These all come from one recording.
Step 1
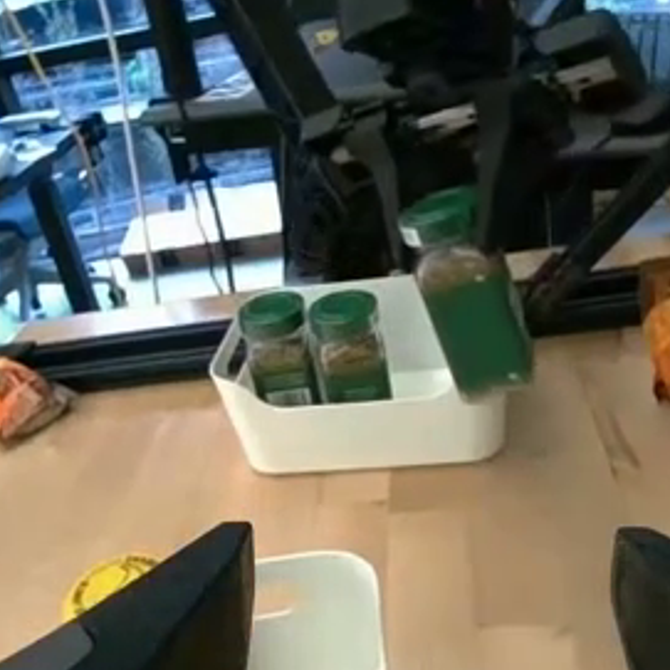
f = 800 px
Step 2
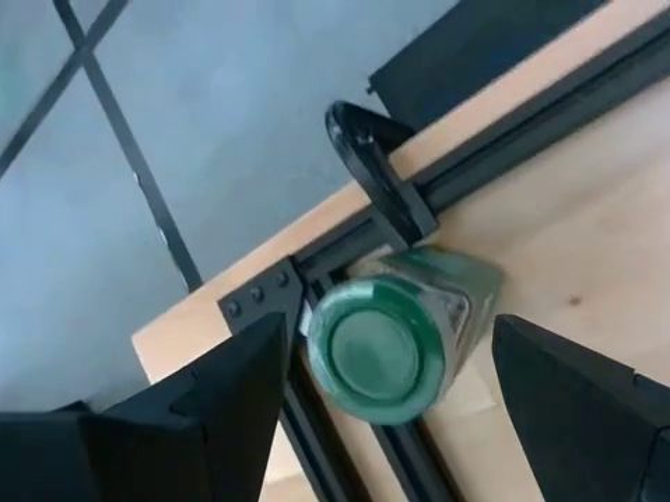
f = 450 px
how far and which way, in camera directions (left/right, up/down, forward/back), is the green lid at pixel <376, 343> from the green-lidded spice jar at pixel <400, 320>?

Left: 0.7 centimetres, down: 0.7 centimetres, forward: 0.3 centimetres

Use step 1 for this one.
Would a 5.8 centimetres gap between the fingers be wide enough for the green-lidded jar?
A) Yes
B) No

A)

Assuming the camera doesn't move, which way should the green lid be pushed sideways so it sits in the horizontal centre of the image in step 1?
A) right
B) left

B)

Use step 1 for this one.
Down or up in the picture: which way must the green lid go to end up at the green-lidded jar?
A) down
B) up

A)

